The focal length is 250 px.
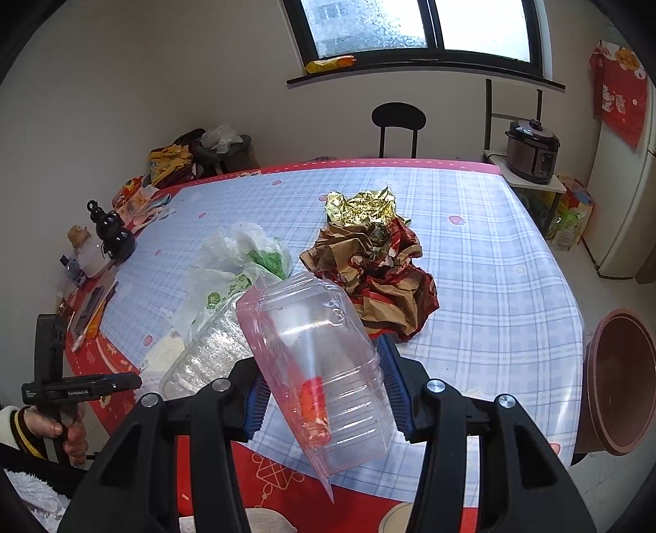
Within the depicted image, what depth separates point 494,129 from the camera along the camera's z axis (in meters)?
1.006

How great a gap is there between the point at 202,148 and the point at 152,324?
113.6cm

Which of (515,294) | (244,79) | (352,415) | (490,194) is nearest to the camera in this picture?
(352,415)

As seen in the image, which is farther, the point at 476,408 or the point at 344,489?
the point at 344,489

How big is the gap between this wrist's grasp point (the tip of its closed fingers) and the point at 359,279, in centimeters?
15.9

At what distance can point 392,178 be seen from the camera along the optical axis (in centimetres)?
51.6

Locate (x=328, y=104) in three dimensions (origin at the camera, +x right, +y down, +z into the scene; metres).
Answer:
(0.008, -0.907, 1.143)

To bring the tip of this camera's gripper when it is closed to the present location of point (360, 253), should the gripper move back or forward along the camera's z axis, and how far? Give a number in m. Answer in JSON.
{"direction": "forward", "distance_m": 0.148}

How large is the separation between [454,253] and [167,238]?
0.696 metres

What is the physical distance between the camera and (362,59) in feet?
3.161

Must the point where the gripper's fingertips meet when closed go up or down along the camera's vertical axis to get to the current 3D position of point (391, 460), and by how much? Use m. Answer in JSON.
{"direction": "down", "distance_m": 0.153}

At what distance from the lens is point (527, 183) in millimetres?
849

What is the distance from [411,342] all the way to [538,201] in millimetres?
1485

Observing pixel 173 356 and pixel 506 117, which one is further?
pixel 506 117

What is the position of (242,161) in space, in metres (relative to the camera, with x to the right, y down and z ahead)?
(-0.519, -0.686, 1.382)

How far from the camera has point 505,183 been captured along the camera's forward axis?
42.2 centimetres

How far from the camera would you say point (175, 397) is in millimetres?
231

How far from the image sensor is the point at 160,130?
110.4cm

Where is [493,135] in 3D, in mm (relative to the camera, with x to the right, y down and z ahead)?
(939, -780, 1036)

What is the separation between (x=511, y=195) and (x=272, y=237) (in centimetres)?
49.0

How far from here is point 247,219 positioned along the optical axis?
545 mm

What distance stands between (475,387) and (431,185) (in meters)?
0.399

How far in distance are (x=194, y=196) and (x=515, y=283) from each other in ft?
2.951

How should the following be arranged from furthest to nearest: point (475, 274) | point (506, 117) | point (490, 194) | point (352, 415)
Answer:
point (506, 117) → point (490, 194) → point (475, 274) → point (352, 415)

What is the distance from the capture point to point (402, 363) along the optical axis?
0.088 meters

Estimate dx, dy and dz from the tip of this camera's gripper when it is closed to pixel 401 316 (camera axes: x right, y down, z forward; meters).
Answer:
(0.077, 0.009, 0.125)

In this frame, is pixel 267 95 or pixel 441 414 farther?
pixel 267 95
